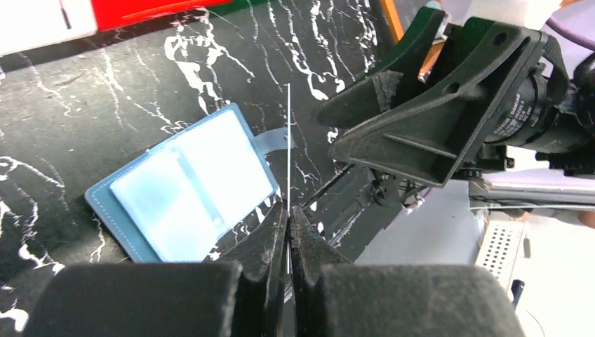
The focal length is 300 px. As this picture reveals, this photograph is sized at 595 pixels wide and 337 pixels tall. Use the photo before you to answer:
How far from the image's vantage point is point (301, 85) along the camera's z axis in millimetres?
362

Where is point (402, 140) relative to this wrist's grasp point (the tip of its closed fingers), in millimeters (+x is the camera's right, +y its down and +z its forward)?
(73, -37, 44)

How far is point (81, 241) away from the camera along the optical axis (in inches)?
8.61

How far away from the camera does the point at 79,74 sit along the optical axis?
21.7 cm

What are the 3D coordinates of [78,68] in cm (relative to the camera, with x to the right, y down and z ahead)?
(-15.4, -7.4, 21.6)

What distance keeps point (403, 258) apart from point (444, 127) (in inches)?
15.36

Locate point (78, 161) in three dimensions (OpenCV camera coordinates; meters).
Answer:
(-0.155, -0.008, 0.217)

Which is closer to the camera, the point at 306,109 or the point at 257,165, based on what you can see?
the point at 257,165

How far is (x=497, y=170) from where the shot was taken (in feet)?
1.325

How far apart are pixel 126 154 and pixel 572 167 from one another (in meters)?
0.369

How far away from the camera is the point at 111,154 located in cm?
23.1

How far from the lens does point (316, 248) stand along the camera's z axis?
0.087 m

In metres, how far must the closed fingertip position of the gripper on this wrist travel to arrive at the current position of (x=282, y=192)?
0.196

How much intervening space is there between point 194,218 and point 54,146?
111 millimetres

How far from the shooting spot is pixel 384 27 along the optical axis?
478 millimetres

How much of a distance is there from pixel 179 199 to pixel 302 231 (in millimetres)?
169

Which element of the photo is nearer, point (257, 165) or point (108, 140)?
point (108, 140)

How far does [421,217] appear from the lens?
0.570 m

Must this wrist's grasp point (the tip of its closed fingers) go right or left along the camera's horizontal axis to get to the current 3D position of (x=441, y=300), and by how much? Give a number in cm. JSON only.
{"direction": "right", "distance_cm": 1.8}

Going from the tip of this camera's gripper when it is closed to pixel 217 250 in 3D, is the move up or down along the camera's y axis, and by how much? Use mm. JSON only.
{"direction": "down", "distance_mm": 54}

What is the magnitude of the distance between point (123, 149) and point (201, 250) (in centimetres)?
10.2

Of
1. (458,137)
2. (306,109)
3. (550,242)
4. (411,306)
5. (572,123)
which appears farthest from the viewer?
(550,242)

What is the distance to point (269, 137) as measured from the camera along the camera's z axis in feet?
1.044

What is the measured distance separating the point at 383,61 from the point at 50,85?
243 millimetres

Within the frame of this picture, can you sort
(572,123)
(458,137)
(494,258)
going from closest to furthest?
(458,137)
(572,123)
(494,258)

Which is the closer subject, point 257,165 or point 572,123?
point 572,123

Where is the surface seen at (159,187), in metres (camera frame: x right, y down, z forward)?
(-0.101, 0.012, 0.230)
